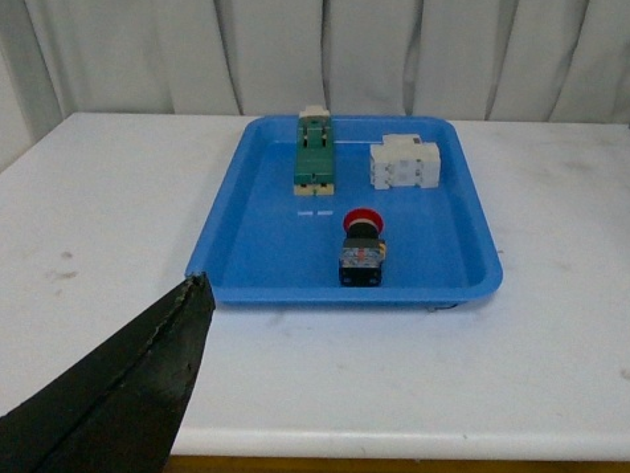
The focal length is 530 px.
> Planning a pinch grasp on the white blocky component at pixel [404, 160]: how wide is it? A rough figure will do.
8 cm.
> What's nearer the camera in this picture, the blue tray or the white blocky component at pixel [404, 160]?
The blue tray.
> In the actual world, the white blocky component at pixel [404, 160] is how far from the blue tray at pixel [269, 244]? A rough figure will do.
18 cm.
